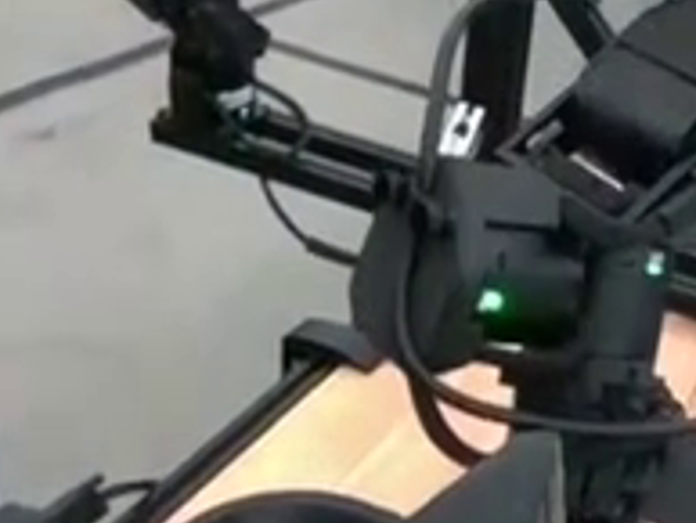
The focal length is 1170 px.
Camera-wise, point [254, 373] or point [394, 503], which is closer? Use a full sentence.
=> In the depth comparison of point [254, 373] and point [394, 503], the closer one is point [394, 503].
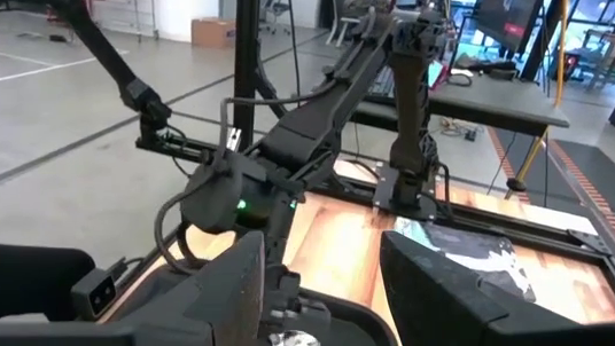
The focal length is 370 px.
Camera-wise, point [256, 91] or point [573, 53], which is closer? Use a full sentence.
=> In the depth comparison of point [256, 91] and point [573, 53], the closer one is point [256, 91].
